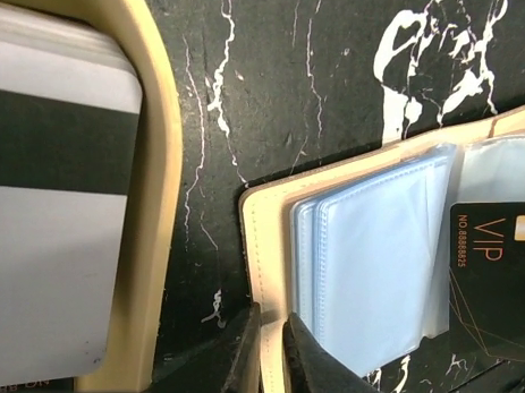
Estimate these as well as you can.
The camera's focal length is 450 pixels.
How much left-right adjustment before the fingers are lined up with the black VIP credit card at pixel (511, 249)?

3.5in to the right

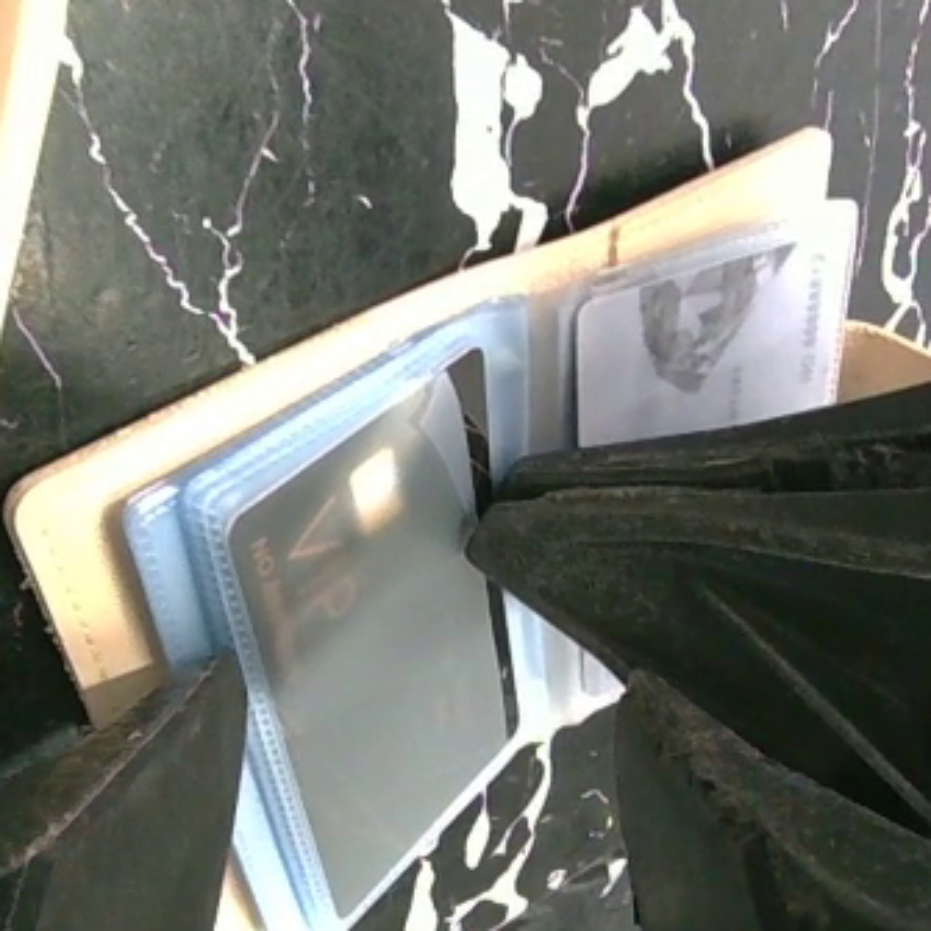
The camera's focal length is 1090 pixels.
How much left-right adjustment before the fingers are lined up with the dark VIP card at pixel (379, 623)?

0.3in to the left

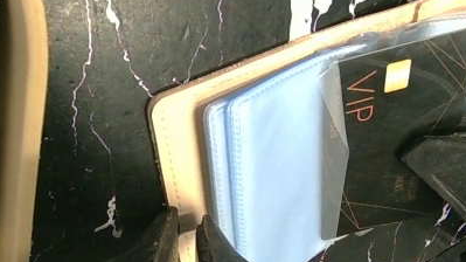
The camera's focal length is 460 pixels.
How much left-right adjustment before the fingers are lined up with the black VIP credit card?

2.9in to the right

